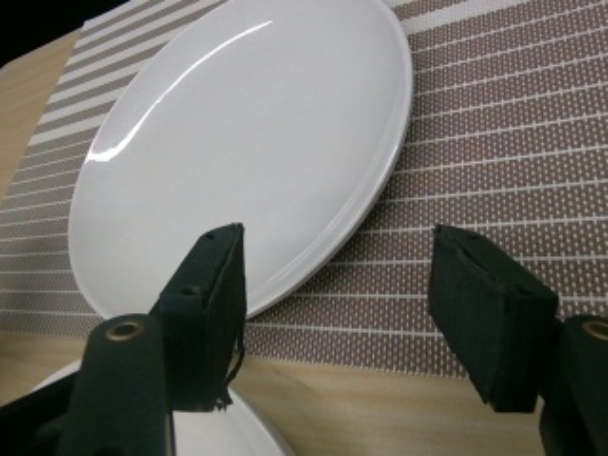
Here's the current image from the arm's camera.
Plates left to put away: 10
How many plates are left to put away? There are 10 plates left to put away.
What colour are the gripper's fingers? Black
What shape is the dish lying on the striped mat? It is round.
Which lies at a shorter distance from the camera: point (498, 329) or point (358, 67)? Point (498, 329) is nearer the lens.
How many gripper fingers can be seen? There are two gripper fingers in view.
